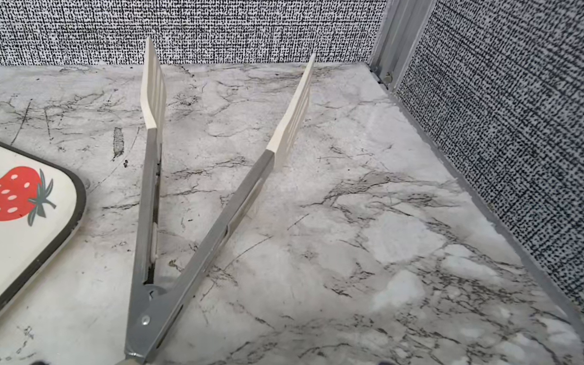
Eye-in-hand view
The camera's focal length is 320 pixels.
The spot at (269, 228) lies at roughly 23 cm from the camera.
The estimated depth of the spot at (220, 271) from the camera is 20 cm.
The scene depth at the spot at (212, 236) is 18 cm.
The spot at (525, 281) sits 25 cm from the camera.
In the real scene, the spot at (28, 7) and the spot at (525, 281) are separated by 53 cm, point to point.
Measured from the camera, the spot at (569, 261) is 31 cm away.
In this image, the depth of the spot at (28, 7) is roughly 33 cm.
Looking through the camera, the spot at (356, 133) is about 34 cm away.
